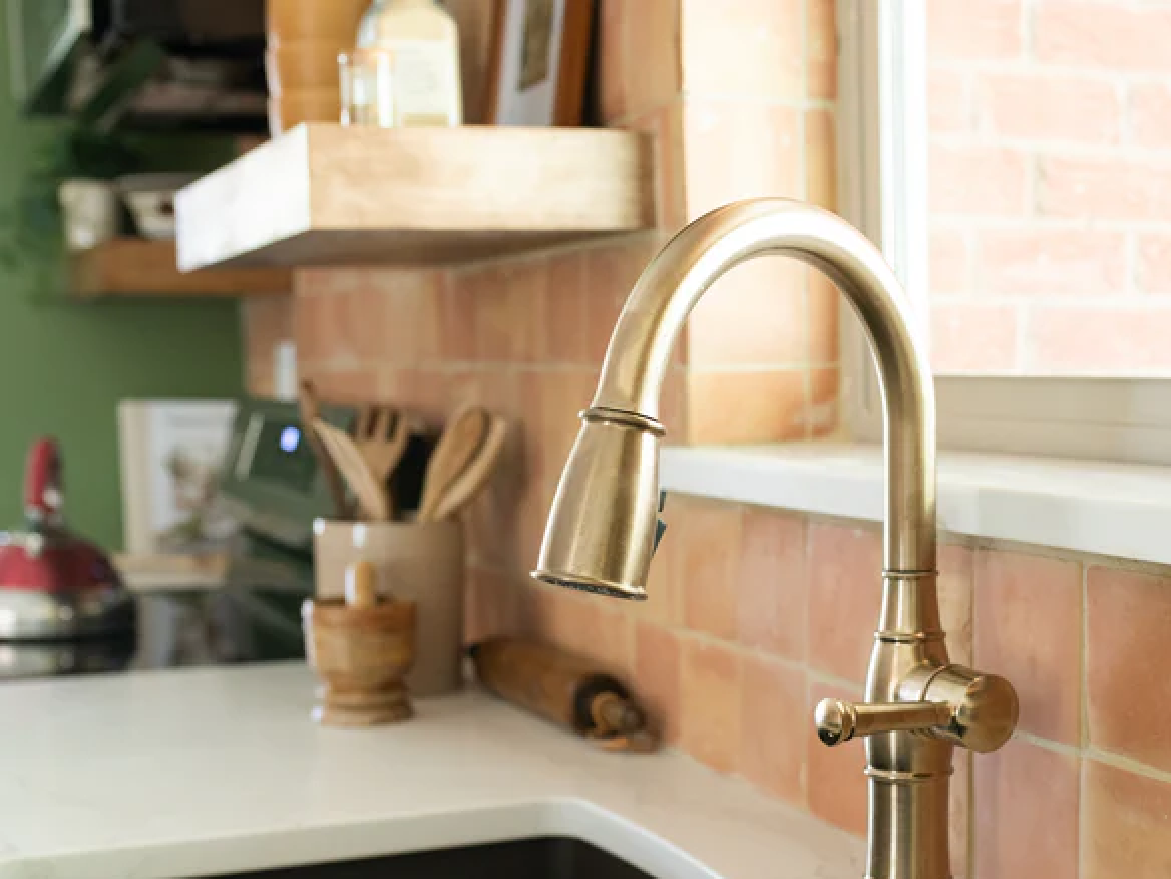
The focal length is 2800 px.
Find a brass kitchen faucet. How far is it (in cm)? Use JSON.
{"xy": [909, 609], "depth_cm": 158.7}
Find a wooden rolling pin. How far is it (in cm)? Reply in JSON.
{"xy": [564, 691], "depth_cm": 208.6}
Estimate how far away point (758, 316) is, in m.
1.982
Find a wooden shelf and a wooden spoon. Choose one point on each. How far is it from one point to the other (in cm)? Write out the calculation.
Wooden shelf: at (412, 197), depth ≈ 193.8 cm
Wooden spoon: at (321, 450), depth ≈ 235.9 cm
Gap across the image ≈ 20.8 cm
Depth gap = 235.9 − 193.8 = 42.1 cm
Total distance = √(gap across the image² + depth gap²) = √(20.8² + 42.1²) = 47.0 cm
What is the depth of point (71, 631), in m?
2.630
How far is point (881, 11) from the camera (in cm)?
193.9
